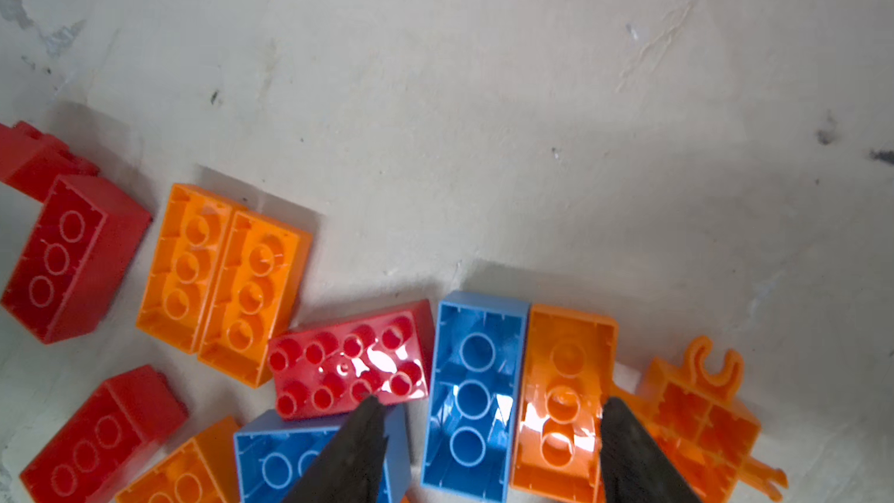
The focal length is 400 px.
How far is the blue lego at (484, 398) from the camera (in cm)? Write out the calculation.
Real size: about 3.3 cm
Edges: (430, 393), (518, 402)
Size in pixels = sqrt((518 - 430)^2 + (402 - 393)^2) = 88 px
Distance from the camera = focal length * real size / size in pixels = 400 * 3.3 / 88 = 15.0 cm
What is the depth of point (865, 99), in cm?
14.1
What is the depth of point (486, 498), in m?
0.143
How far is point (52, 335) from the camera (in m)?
0.176
